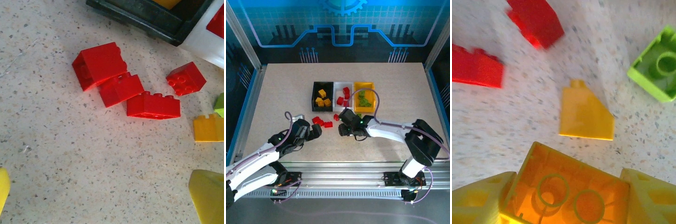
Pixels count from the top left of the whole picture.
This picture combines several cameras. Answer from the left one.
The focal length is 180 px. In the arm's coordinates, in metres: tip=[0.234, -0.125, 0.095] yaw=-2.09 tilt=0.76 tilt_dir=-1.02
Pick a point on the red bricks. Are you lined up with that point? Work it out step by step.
Red bricks: at (120, 88)
Going straight down, the gripper lands at: (60, 163)
Gap right in the image ~ 0.045 m
Gap up in the image ~ 0.068 m
Image right, in the arm's axes = (cos(yaw), sin(yaw)) = (cos(-2.09), sin(-2.09)) = (-0.496, -0.868)
Image up, in the arm's axes = (-sin(yaw), cos(yaw)) = (0.868, -0.496)
Move = gap right * image right + gap up * image up = 0.045 * (-0.496, -0.868) + 0.068 * (0.868, -0.496) = (0.037, -0.073) m
Target = tip + move = (0.234, -0.125) + (0.037, -0.073) = (0.271, -0.198) m
Length of the move = sqrt(0.037**2 + (-0.073)**2) = 0.082 m
Lined up (within 0.02 m)? 0.082 >= 0.02, so no
